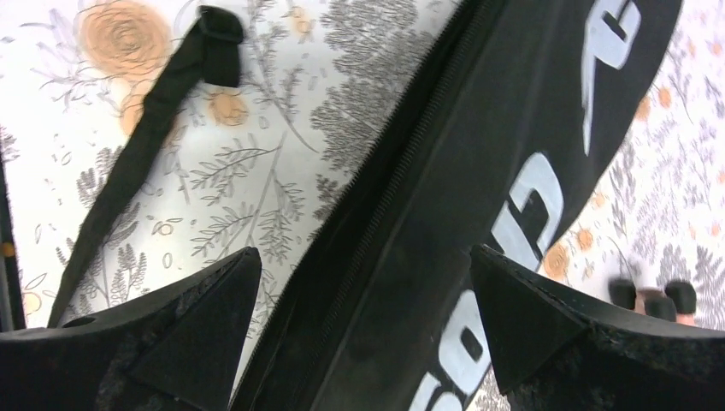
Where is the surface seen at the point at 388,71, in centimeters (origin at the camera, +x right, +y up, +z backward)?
(1.5, 9.1, -24.3)

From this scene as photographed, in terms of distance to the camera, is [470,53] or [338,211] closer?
[470,53]

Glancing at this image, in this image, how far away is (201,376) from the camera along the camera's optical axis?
0.325 feet

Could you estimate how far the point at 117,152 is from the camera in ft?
0.61

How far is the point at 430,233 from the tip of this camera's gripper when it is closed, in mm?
40

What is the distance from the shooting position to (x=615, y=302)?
1.093 ft

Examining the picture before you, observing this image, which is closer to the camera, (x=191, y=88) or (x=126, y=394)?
(x=126, y=394)

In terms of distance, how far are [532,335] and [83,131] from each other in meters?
0.21

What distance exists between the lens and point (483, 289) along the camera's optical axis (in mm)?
133

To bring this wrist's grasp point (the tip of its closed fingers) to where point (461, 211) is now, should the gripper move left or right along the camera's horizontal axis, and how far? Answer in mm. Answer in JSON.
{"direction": "right", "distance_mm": 48}

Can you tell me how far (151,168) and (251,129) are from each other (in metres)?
0.06

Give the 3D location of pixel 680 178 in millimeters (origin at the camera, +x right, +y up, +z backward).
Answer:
(322, 32, -374)

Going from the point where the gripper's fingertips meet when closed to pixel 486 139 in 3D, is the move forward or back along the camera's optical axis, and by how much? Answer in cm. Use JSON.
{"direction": "forward", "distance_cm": 3.1}

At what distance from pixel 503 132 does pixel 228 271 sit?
14.5 centimetres

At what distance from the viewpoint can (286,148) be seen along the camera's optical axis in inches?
8.62

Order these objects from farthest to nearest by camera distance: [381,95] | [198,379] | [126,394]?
[381,95] → [198,379] → [126,394]

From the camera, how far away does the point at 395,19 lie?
243 millimetres

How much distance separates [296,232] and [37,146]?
0.13 metres

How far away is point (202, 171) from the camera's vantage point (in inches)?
7.93

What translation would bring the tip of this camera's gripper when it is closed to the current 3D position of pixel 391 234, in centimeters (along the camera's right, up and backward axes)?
(1.2, 0.8, -1.2)

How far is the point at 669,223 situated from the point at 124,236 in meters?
0.47

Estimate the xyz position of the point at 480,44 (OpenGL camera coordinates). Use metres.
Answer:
(0.052, 0.075, -0.167)

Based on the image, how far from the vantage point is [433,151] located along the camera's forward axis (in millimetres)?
163

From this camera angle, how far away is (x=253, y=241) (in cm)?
21.3

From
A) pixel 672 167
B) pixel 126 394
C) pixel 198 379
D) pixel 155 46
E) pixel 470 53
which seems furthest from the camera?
pixel 672 167

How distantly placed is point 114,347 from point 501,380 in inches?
4.17
